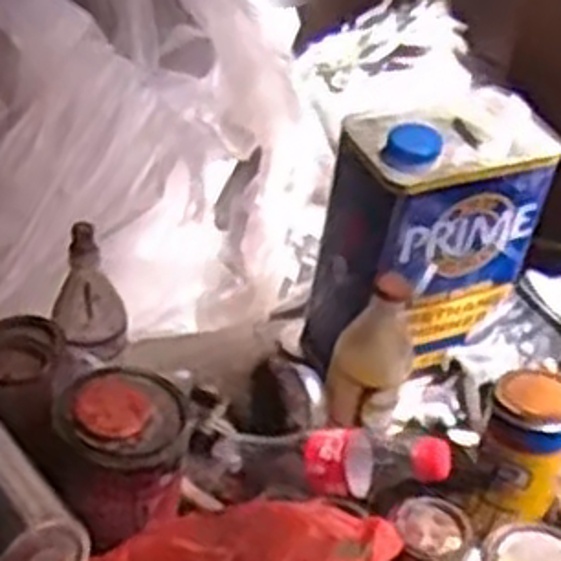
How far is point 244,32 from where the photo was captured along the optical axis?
123.0 cm

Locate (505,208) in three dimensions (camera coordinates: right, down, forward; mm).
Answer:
(189, -60, 1076)

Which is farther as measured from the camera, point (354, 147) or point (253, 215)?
point (253, 215)

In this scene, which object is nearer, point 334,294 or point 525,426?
point 525,426

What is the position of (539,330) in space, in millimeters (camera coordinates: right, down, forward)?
(227, 46, 1111)

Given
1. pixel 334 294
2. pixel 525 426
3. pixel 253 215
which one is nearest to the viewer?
pixel 525 426

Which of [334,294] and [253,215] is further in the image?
[253,215]

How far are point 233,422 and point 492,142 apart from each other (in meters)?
0.333

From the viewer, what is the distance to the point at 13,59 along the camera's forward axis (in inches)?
45.97

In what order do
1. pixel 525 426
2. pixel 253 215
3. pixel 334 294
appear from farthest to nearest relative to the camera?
pixel 253 215, pixel 334 294, pixel 525 426

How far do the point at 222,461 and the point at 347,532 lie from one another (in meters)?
0.200

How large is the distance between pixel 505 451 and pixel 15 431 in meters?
0.379

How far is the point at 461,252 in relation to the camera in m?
1.078

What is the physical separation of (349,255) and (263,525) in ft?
0.938

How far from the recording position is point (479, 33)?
154.0cm

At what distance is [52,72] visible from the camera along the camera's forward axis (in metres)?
1.187

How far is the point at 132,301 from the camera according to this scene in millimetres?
1262

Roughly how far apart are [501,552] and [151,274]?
1.726ft

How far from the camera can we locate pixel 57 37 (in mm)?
1206

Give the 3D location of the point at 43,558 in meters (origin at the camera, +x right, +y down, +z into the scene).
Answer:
(-0.161, 0.189, 0.813)

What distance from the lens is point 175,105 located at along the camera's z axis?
1.296 meters

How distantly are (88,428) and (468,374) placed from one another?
36.0 centimetres

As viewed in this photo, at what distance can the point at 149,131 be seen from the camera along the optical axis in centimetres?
126.3
